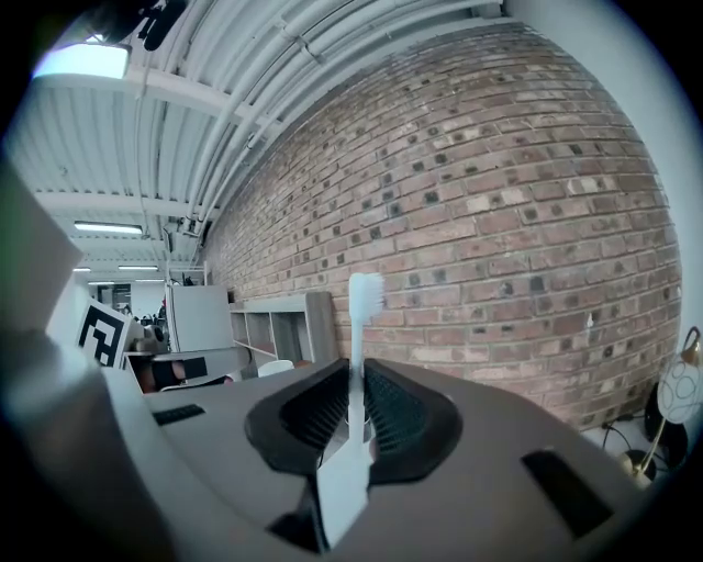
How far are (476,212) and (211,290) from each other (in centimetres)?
181.4

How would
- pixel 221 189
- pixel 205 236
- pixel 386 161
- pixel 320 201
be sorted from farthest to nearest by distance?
pixel 205 236 > pixel 221 189 > pixel 320 201 > pixel 386 161

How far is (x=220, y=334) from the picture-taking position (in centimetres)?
120.5

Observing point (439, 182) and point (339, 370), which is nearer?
point (339, 370)

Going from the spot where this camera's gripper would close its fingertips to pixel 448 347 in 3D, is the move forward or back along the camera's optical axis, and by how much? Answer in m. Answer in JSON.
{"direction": "forward", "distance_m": 0.319}

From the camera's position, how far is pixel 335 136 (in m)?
0.648

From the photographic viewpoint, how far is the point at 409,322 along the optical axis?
492 mm

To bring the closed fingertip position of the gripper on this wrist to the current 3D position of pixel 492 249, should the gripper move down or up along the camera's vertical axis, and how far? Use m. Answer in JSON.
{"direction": "up", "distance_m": 0.136}

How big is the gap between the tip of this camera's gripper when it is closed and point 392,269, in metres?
0.442

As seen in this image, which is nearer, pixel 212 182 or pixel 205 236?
pixel 212 182

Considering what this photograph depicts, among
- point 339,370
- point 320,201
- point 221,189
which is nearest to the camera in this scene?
point 339,370

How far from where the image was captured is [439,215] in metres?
0.431

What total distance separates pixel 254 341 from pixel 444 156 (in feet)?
3.990

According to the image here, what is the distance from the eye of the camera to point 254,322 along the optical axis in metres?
0.876

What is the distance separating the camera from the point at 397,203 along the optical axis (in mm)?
501

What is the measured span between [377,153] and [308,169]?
0.406 metres

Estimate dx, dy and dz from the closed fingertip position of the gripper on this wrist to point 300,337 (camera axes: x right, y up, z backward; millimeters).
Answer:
(-259, -225, -672)

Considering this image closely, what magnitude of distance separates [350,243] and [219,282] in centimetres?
209.2

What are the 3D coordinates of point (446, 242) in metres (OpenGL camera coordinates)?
(0.259, 0.111, -0.425)

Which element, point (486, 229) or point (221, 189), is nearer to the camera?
point (486, 229)

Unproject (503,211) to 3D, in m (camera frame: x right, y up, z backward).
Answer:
(0.393, 0.185, -0.331)

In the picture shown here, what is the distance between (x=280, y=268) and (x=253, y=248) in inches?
17.35

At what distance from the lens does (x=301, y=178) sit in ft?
2.570

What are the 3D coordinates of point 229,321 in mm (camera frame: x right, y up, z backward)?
(-1146, -364, -1294)

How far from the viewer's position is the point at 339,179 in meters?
0.635

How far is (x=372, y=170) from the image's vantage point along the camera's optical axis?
21.52 inches

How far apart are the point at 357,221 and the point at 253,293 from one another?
0.979m
